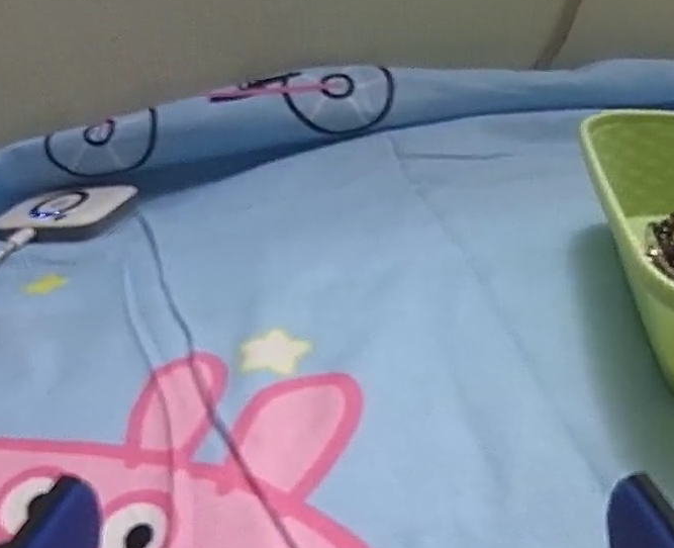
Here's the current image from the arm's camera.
depth at the spot at pixel [366, 376]: 8.6 inches
the spot at pixel [229, 408] distance from viewpoint: 8.3 inches
the spot at pixel [346, 384] depth value: 8.5 inches
the spot at pixel [4, 143]-the spot at pixel [422, 193] closer to camera: the spot at pixel [422, 193]
